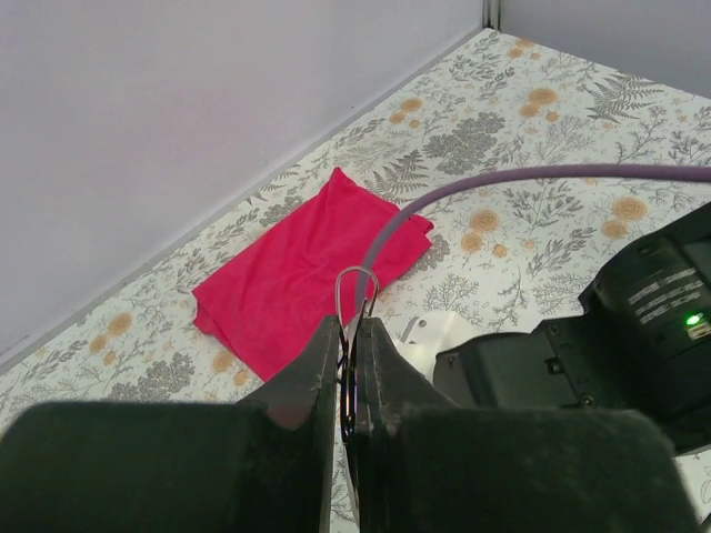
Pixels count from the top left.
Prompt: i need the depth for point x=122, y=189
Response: 63.9 centimetres.

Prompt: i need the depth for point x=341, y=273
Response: 56.8 centimetres.

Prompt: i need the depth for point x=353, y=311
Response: 55.6 centimetres.

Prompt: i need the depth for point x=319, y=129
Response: 79.8 centimetres.

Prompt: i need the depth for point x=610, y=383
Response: 19.5 centimetres.

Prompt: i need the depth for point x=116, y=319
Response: 66.1 centimetres.

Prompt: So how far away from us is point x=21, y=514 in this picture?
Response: 2.8 centimetres.

